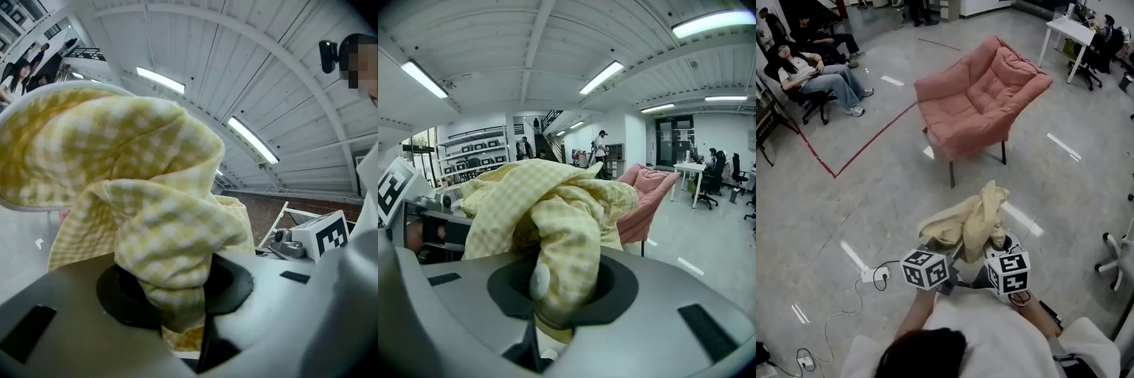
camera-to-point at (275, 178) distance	9.2 ft
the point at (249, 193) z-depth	13.7 ft
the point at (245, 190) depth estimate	15.0 ft
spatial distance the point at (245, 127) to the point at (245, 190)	11.0 ft
